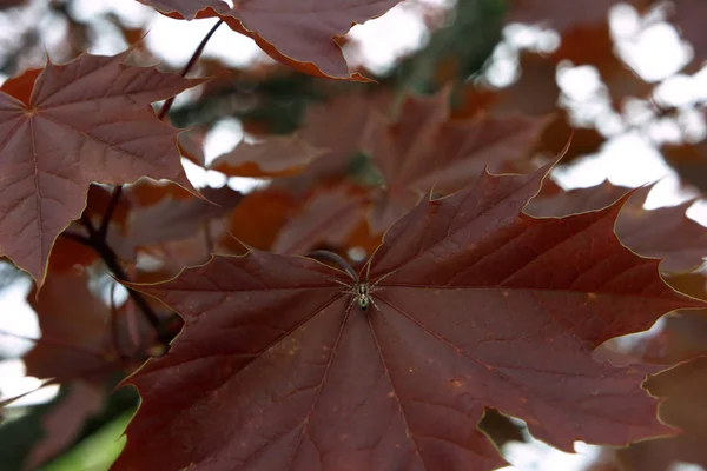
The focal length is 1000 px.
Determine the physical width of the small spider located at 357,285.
1.0 cm
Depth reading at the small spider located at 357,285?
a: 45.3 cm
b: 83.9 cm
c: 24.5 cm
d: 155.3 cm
c
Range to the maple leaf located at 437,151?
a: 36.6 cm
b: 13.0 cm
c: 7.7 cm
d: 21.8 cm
a
